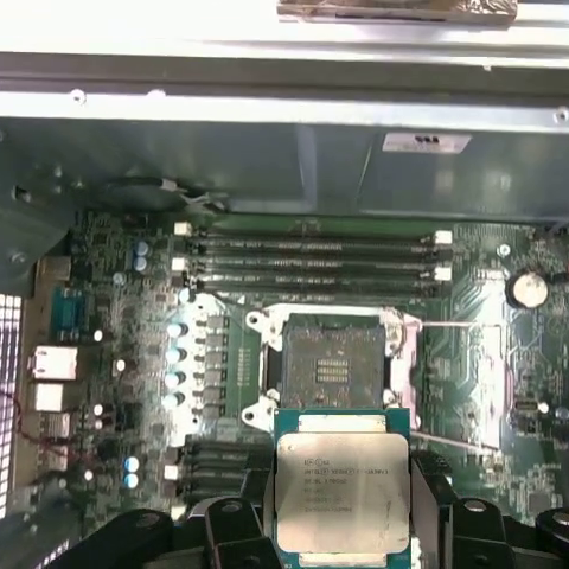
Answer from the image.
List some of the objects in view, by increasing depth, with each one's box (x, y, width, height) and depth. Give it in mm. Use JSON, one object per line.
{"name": "black cable", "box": [101, 175, 127, 38], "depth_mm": 260}
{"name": "black RAM slot", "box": [185, 455, 63, 16], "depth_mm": 269}
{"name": "black RAM slot", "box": [186, 477, 55, 19], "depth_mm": 269}
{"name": "black RAM slot", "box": [206, 266, 227, 16], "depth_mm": 279}
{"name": "black RAM slot", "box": [200, 271, 235, 17], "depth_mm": 279}
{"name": "black cable", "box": [200, 289, 54, 41], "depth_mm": 280}
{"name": "black RAM slot", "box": [200, 229, 233, 18], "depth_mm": 280}
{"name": "black RAM slot", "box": [198, 256, 237, 18], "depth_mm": 280}

